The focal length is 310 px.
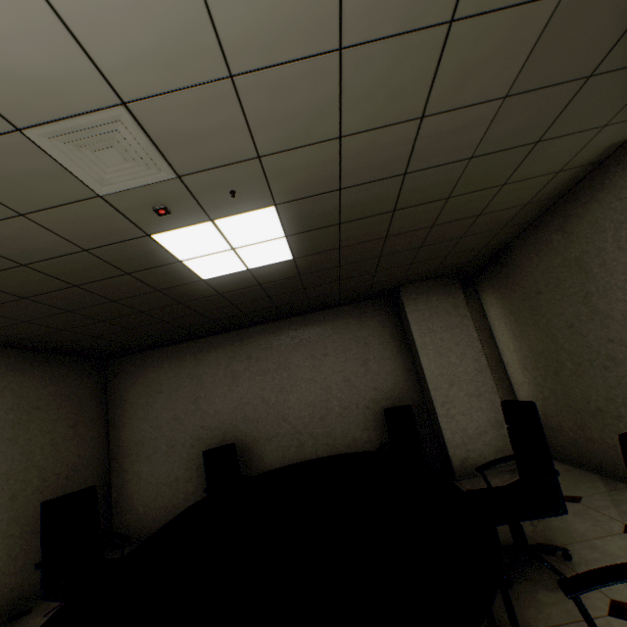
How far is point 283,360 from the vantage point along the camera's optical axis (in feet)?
18.1

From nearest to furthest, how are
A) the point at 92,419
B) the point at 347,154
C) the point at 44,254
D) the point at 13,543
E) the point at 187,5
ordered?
the point at 187,5, the point at 347,154, the point at 44,254, the point at 13,543, the point at 92,419

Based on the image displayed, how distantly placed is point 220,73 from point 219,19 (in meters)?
0.21

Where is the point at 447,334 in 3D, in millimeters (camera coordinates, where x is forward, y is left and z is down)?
(4992, -2129, 335)

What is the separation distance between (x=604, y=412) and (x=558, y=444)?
3.72 ft

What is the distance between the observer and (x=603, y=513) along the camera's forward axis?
2863 millimetres

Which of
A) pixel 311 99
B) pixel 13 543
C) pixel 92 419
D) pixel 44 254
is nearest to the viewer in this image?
pixel 311 99

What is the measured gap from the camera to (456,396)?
4762 millimetres

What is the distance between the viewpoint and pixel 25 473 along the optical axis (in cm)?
393

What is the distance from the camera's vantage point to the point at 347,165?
2123 mm

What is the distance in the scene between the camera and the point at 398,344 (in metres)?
5.41

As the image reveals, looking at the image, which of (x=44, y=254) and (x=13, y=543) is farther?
(x=13, y=543)

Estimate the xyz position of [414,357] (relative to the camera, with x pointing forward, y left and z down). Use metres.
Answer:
(5.20, -1.68, 0.72)

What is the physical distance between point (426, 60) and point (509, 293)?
13.0ft

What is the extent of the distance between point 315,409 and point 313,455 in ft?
2.35

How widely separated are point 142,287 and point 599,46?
3808mm

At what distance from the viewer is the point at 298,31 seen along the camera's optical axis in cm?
129

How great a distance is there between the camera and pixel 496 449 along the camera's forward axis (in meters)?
4.55

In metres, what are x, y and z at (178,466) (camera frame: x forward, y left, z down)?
(5.22, 2.24, 2.55)

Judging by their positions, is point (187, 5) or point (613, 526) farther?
point (613, 526)

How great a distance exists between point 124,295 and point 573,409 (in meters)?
5.39

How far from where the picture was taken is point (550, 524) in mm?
2883
